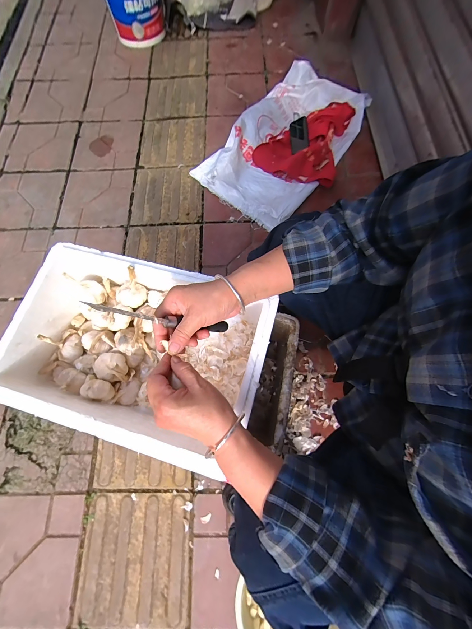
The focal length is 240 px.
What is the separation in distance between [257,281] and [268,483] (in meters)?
0.222

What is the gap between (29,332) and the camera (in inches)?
17.31

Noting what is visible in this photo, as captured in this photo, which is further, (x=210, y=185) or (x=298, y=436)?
(x=210, y=185)

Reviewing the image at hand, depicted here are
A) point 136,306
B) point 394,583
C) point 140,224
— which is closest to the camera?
point 394,583

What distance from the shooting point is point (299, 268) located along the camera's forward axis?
312mm

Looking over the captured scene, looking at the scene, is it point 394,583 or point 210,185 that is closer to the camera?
point 394,583

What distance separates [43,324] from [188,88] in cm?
144.4

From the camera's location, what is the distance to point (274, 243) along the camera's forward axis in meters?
0.430

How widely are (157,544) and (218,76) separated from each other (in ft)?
6.699

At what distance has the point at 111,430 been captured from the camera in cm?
35.4

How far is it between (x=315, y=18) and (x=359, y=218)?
75.64 inches

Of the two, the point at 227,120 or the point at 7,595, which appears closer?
the point at 7,595

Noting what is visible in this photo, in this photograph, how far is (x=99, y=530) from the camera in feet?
2.205

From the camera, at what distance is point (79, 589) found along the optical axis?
2.084 ft

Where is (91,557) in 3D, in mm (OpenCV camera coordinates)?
(-395, 662, 653)

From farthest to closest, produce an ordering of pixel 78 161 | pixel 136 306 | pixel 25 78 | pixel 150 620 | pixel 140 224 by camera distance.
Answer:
pixel 25 78 → pixel 78 161 → pixel 140 224 → pixel 150 620 → pixel 136 306

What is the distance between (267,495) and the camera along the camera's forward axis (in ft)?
0.783

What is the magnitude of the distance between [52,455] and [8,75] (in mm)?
1955

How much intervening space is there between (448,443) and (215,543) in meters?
0.745

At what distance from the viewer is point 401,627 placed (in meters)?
0.188

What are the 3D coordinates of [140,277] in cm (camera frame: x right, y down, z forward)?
(-19.1, -7.4, 47.8)

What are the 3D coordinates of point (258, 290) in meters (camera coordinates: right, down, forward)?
(0.029, -0.031, 0.314)

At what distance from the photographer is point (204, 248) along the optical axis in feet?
3.035
